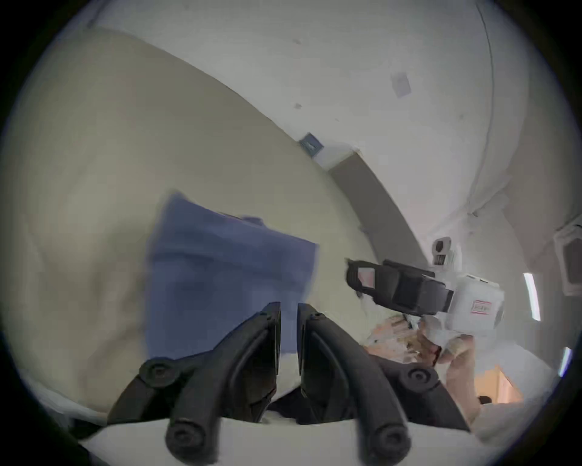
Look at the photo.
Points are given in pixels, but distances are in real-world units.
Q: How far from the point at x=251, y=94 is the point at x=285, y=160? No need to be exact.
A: Estimated: 57 cm.
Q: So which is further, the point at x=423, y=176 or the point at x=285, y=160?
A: I'd go with the point at x=423, y=176.
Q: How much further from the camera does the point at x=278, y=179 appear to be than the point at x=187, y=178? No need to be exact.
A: It's 27 cm farther away.
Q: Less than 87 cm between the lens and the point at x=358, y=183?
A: nope
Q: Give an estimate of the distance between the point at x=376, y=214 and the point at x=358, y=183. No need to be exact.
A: Just about 30 cm.
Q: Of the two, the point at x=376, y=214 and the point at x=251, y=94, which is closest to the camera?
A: The point at x=251, y=94 is closest.
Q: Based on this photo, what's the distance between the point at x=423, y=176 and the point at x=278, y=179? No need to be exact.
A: My estimate is 229 cm.
